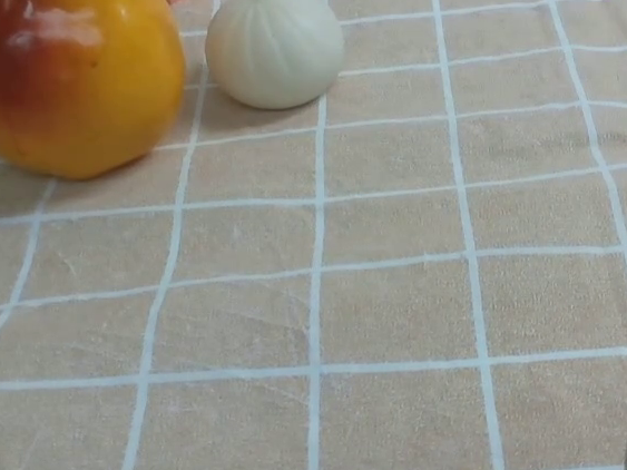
Q: How much is the distance from pixel (433, 105) to pixel (57, 430), in inches?
A: 6.9 in
Q: I'd like the distance from the camera to pixel (565, 433). Give it in inches.
A: 9.9 in
Q: Depth reading at pixel (433, 105), in inches?
A: 14.4 in
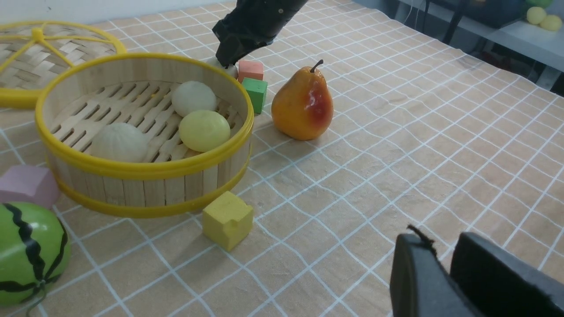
Q: How much is the distance from pixel (68, 290) to pixel (486, 140), in inches?
A: 24.0 in
Q: I'd like the distance from the camera to pixel (262, 71). Give it in inches.
A: 22.8 in
Q: Depth reading at pixel (543, 50), in inches?
A: 44.2 in
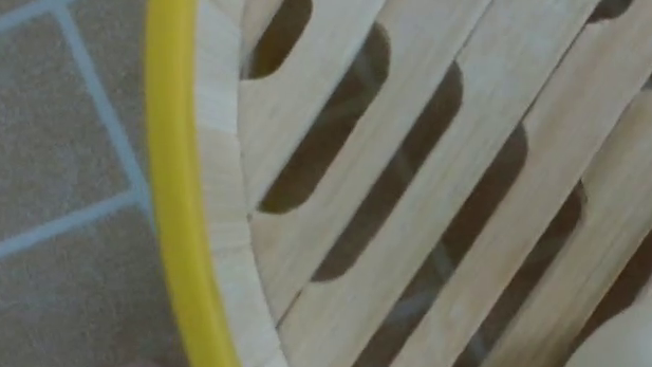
Q: How much is the distance from pixel (119, 134) to pixel (623, 233), in inches?
A: 3.8 in
Q: I'd like the distance from the camera to pixel (649, 350). Give it in inches.
A: 4.5 in
Q: Depth reading at pixel (623, 233), in inches?
A: 5.6 in
